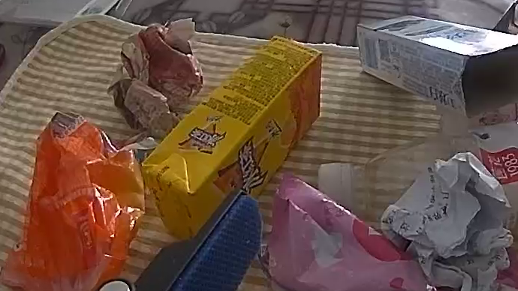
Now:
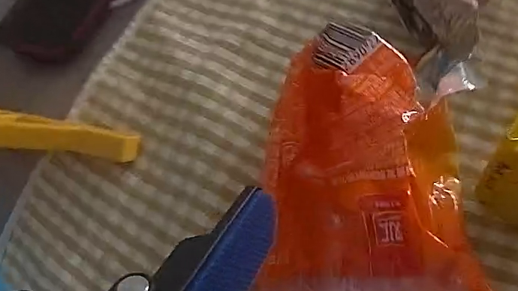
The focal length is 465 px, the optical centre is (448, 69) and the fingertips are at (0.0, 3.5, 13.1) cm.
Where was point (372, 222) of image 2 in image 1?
[80, 232]
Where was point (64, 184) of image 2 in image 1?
out of view
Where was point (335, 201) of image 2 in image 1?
[61, 221]
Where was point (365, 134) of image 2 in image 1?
[70, 174]
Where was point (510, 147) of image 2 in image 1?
[144, 171]
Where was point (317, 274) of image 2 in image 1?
[58, 275]
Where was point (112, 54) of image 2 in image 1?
out of view
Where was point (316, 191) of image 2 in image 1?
[51, 215]
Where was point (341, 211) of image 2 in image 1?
[65, 227]
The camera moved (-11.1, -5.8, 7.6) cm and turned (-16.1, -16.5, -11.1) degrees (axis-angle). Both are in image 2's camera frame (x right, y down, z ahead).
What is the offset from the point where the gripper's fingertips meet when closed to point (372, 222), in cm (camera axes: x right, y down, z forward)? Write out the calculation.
Match in image 1: (80, 232)
Lens distortion: too large to triangulate
Depth by eye ≈ 13.9 cm
Right of the camera ≈ -2.4 cm
Down from the camera ≈ 4.8 cm
From the fingertips = (right, down, depth) - fingertips = (-2.4, 4.8, 13.9) - (0.0, 3.5, 13.1) = (-2.4, 1.3, 0.8) cm
If I closed now, would that point be between the fingertips? maybe
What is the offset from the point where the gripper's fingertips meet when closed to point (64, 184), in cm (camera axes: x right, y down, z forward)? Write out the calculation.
Match in image 1: out of view, so can't triangulate
Depth by eye ≈ 16.9 cm
Right of the camera ≈ -19.5 cm
Down from the camera ≈ 5.8 cm
From the fingertips = (right, down, depth) - fingertips = (-19.5, 5.8, 16.9) - (0.0, 3.5, 13.1) = (-19.5, 2.3, 3.8) cm
If I closed now, would that point be between the fingertips? no
